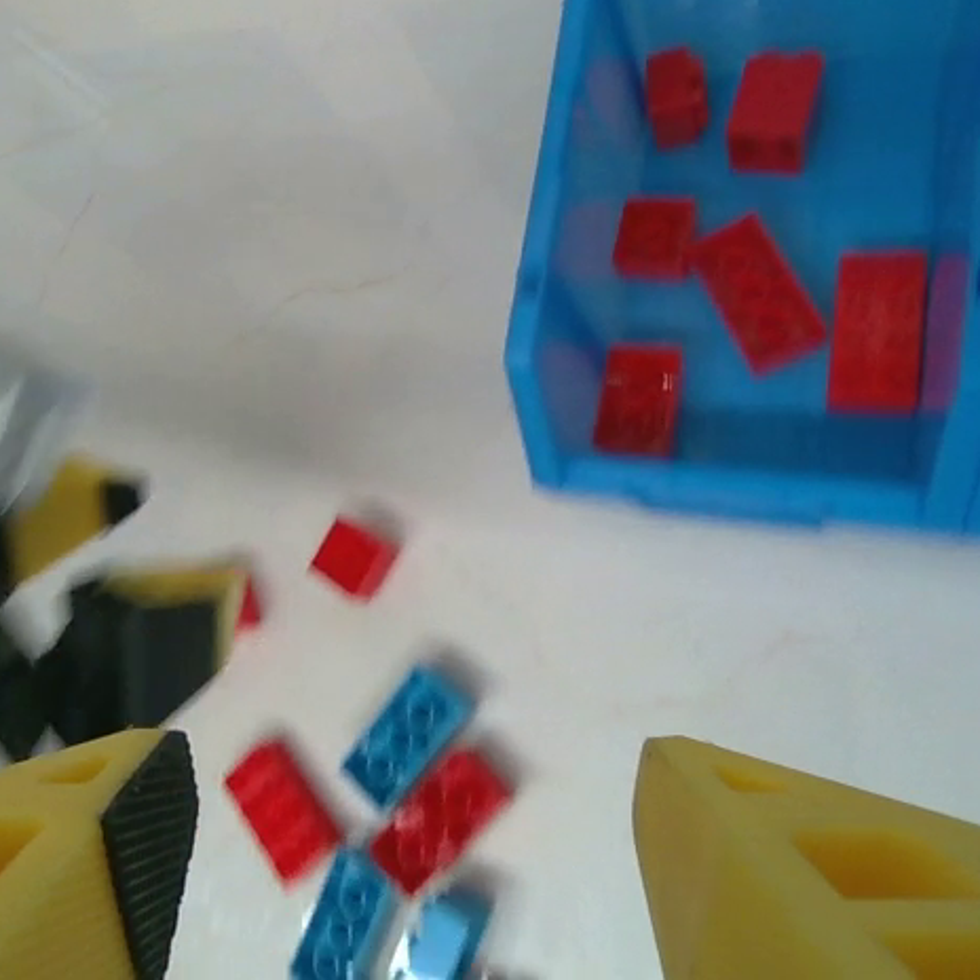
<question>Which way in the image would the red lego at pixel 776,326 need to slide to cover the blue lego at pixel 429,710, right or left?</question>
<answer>Left.</answer>
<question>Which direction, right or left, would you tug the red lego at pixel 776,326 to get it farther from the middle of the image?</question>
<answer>Right.</answer>
